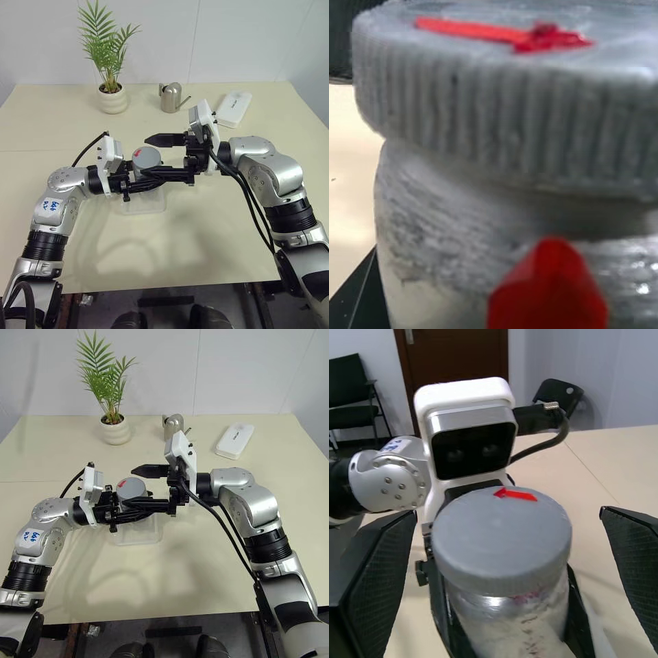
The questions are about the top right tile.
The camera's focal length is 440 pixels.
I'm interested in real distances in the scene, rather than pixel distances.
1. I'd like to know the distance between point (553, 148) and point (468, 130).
They're about 1.1 centimeters apart.
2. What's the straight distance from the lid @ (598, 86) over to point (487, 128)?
About 1.4 centimeters apart.
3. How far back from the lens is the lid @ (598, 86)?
The lid @ (598, 86) sits about 5.2 centimeters away.
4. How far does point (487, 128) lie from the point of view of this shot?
Its depth is about 5.5 centimeters.
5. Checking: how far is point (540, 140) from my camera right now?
About 5.5 centimeters.
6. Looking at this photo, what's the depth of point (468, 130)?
5.6 centimeters from the camera.
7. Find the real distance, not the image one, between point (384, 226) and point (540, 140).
Looks like 2.5 centimeters.
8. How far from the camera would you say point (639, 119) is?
It's roughly 5.3 centimeters from the lens.
